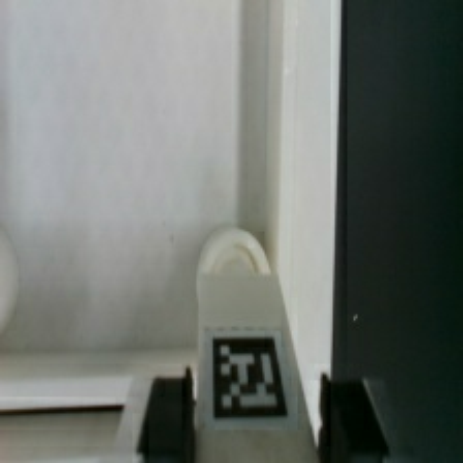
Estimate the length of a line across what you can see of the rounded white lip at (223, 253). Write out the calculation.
Physical size: about 3.1 cm
Edge pixels: (200, 256), (262, 249)
Size in pixels = sqrt((262 - 200)^2 + (256 - 249)^2) = 62 px
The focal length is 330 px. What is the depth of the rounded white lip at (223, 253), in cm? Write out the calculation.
Distance = focal length * physical size / size in pixels = 330 * 3.1 / 62 = 16.5 cm
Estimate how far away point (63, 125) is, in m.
0.153
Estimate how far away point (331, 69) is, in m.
0.149
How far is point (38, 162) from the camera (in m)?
0.151
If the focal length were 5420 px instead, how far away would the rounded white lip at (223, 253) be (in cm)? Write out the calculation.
Distance = focal length * physical size / size in pixels = 5420 * 3.1 / 62 = 271.0 cm
